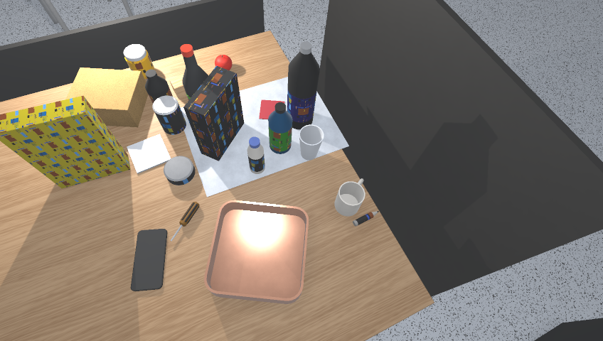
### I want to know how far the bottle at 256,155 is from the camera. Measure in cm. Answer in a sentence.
The distance between the lens and the bottle at 256,155 is 95.4 cm.

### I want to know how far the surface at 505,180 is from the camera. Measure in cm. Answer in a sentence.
The distance between the lens and the surface at 505,180 is 87.4 cm.

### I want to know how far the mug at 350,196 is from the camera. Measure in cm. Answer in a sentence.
The distance between the lens and the mug at 350,196 is 102.4 cm.

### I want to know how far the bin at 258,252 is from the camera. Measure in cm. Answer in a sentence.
The distance between the lens and the bin at 258,252 is 92.9 cm.

